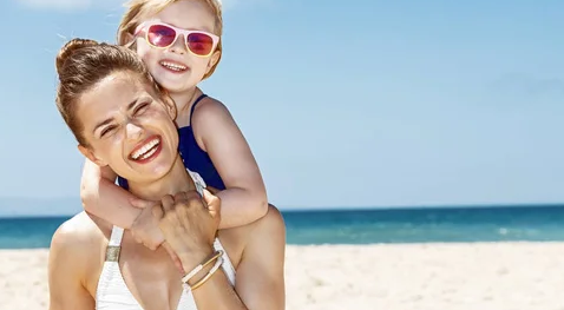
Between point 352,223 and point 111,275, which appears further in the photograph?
point 352,223

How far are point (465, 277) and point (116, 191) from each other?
9.99 m

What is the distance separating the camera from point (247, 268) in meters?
2.64

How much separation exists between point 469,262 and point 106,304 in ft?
40.0

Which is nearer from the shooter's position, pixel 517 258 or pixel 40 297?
pixel 40 297

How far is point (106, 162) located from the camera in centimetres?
260

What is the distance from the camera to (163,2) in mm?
3147

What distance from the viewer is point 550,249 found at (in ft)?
55.3

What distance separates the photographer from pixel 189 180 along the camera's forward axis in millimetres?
2755

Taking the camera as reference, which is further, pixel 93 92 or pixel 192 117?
pixel 192 117

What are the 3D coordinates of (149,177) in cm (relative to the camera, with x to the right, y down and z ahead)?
(-40, 7, 259)

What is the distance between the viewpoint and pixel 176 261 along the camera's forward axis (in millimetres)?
2477

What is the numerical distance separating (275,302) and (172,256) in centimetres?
36

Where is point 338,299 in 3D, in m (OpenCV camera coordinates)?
(0.66, 1.70, 10.14)

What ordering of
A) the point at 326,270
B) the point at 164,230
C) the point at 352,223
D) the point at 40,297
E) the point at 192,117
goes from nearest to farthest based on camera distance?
the point at 164,230 < the point at 192,117 < the point at 40,297 < the point at 326,270 < the point at 352,223

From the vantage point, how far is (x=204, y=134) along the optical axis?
3012 mm

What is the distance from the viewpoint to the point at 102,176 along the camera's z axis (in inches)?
119

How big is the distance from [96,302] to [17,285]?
32.8 ft

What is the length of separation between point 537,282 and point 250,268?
9.69m

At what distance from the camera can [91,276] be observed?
2.64 metres

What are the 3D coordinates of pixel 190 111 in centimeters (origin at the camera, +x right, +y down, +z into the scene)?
(-34, -16, 318)

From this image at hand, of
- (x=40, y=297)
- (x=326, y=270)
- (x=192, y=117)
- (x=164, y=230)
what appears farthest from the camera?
(x=326, y=270)

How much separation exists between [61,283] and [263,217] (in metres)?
0.66
